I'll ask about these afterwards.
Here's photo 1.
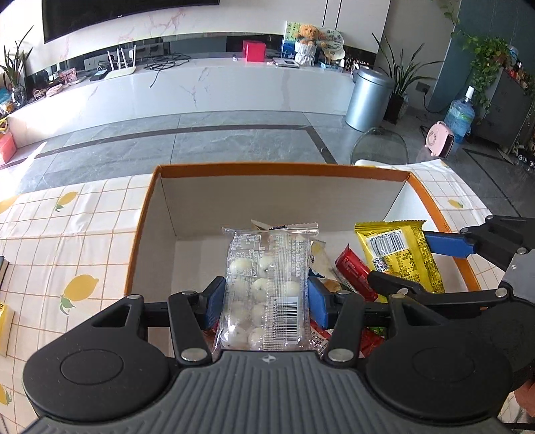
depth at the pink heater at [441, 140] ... 52.1 inches
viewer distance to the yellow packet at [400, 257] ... 6.6 inches
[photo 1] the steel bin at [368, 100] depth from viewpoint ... 51.1 inches
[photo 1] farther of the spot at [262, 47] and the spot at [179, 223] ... the spot at [262, 47]
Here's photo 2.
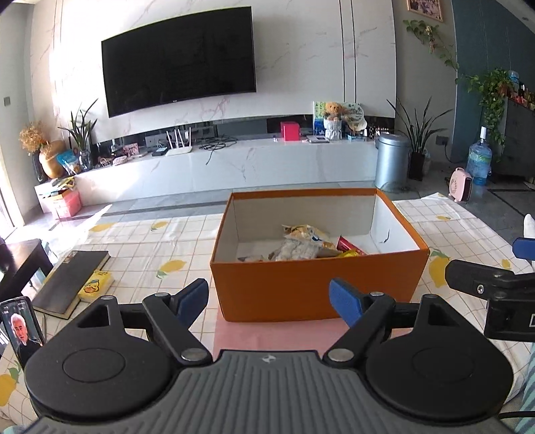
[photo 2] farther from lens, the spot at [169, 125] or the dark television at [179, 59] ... the spot at [169, 125]
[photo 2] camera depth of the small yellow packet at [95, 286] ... 14.8 inches
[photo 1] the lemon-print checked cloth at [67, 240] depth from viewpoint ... 10.5 inches
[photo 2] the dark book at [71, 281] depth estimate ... 15.3 inches
